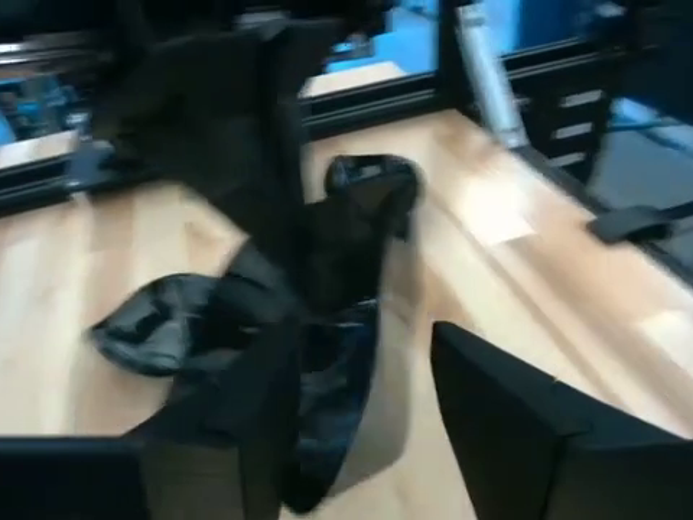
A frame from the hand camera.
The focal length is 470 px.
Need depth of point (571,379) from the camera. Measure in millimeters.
272 millimeters from the camera.
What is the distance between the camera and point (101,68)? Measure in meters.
About 0.123 meters from the camera.
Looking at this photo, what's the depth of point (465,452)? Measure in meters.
Its depth is about 0.088 meters.
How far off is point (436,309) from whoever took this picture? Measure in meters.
Estimated at 0.320 meters.
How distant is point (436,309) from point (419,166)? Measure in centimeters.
Straight line: 19.1 centimeters.
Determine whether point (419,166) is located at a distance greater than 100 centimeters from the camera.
no
